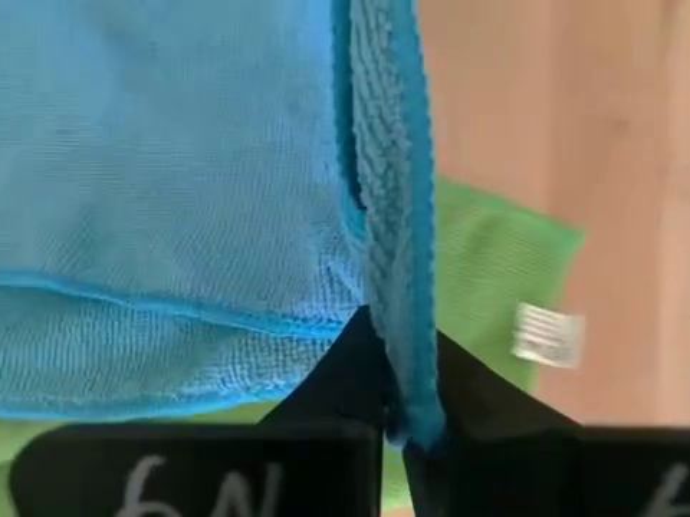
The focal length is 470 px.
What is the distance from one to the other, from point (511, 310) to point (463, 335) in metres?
0.021

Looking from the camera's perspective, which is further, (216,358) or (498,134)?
(498,134)

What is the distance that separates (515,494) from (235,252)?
0.123 m

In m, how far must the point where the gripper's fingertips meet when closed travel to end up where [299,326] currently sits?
0.046

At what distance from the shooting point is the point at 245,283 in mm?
151

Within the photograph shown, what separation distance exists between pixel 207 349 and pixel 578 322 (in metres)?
0.146

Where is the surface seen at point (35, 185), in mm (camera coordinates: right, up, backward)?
(-102, 24, -148)

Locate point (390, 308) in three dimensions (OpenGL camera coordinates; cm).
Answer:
(0.9, -1.0, -9.1)

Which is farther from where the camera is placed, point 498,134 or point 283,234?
point 498,134

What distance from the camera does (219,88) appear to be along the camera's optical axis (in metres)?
0.156

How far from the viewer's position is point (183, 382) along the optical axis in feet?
0.487

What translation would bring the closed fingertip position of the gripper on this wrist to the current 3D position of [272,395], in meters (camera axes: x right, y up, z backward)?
(-0.030, -0.026, -0.039)

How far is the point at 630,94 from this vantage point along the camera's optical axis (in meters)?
0.193

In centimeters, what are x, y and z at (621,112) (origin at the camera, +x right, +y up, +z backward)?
(11.3, 5.9, -19.3)

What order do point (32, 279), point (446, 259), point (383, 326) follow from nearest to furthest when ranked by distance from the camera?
point (383, 326)
point (32, 279)
point (446, 259)

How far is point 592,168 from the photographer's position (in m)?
0.192

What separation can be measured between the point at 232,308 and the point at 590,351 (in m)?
0.145

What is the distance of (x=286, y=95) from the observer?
0.519 ft

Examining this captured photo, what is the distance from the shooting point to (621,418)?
0.196 metres

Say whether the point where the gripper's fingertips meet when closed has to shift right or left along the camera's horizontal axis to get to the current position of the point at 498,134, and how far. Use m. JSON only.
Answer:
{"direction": "right", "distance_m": 0.054}

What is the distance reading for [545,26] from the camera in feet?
0.620

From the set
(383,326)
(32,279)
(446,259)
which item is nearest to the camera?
(383,326)

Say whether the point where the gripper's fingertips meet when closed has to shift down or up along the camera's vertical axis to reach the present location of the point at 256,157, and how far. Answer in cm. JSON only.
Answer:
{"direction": "up", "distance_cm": 5.2}

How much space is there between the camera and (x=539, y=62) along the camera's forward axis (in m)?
0.189

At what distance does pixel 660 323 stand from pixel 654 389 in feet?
0.091

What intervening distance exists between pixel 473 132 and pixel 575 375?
107mm

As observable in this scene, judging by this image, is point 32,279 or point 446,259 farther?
point 446,259
